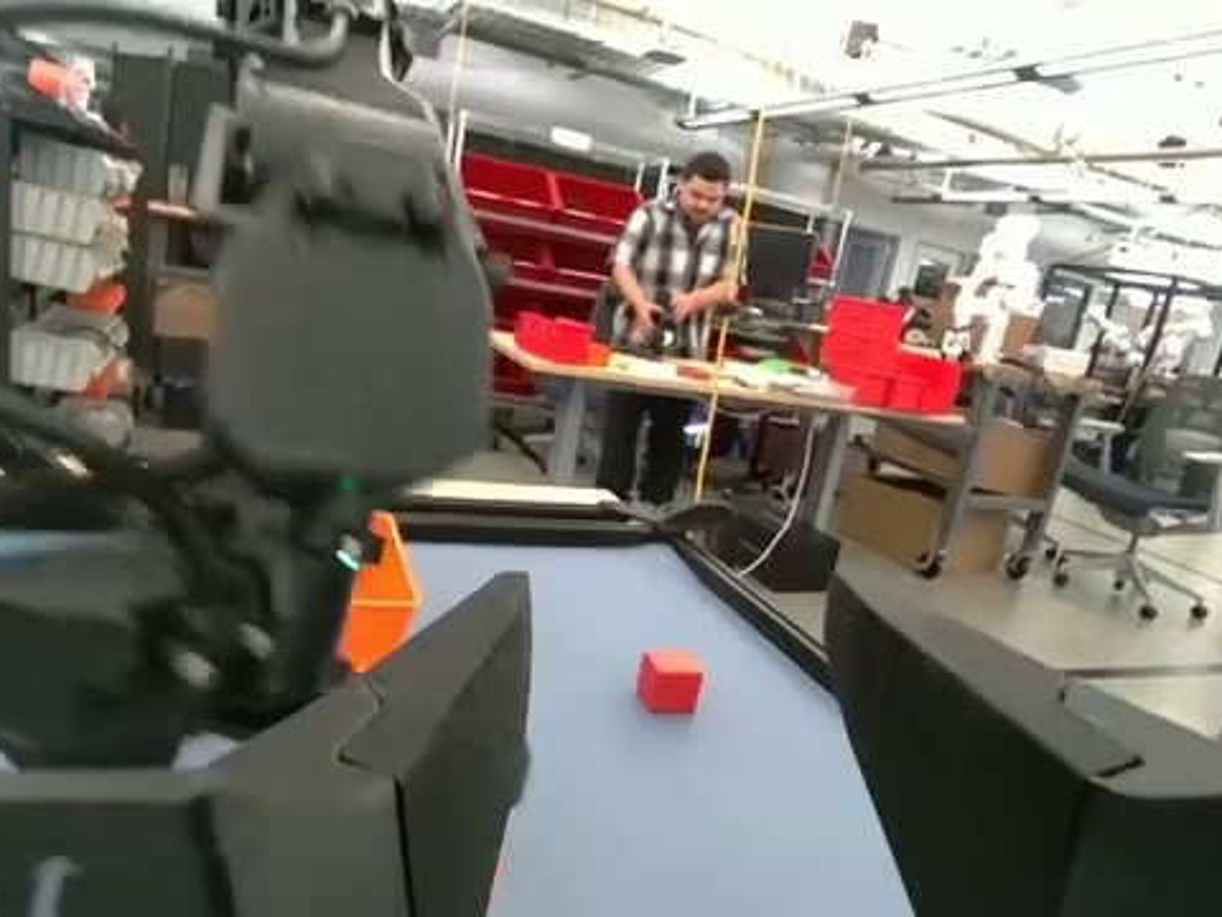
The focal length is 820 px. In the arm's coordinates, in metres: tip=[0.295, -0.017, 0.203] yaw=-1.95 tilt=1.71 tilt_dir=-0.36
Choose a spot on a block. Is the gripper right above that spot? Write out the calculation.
Block: at (673, 673)
Spot straight below the gripper: below the picture
Error right in the picture ≈ 0.066 m
Error up in the picture ≈ 0.356 m
Picture right, in the arm's axes = (cos(yaw), sin(yaw)) = (cos(-1.95), sin(-1.95)) = (-0.370, -0.929)
Picture up, in the arm's axes = (-sin(yaw), cos(yaw)) = (0.929, -0.370)
Move = error right × picture right + error up × picture up = 0.066 × (-0.370, -0.929) + 0.356 × (0.929, -0.370) = (0.306, -0.193) m
Goal = tip + move = (0.295, -0.017) + (0.306, -0.193) = (0.601, -0.210) m
Length of the move = √(0.306² + (-0.193)²) = 0.362 m
Lined up (within 0.02 m)? 0.362 ≥ 0.02, so no
